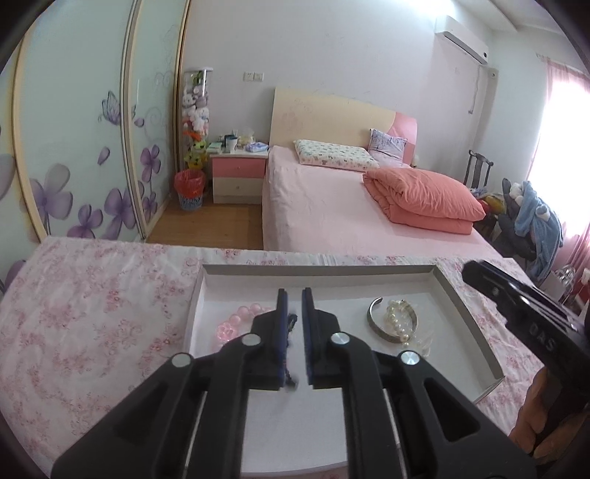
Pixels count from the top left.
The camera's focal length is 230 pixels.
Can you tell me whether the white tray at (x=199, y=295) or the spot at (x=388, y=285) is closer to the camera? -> the white tray at (x=199, y=295)
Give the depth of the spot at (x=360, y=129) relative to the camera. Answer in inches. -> 74.5 in
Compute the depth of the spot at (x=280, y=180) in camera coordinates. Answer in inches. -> 52.4 in
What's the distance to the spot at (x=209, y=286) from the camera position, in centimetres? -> 24.1 cm
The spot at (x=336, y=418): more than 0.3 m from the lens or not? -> no
